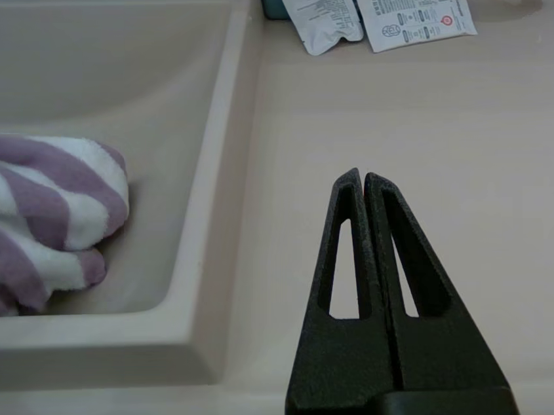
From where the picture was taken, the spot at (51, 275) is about 27.8 cm away.
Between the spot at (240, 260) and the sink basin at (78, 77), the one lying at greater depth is the sink basin at (78, 77).
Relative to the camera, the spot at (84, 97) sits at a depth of 46.0 cm.
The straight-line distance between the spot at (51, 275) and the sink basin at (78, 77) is 25.1 cm.
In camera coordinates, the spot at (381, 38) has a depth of 41.1 cm.
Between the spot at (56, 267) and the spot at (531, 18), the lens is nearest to the spot at (56, 267).
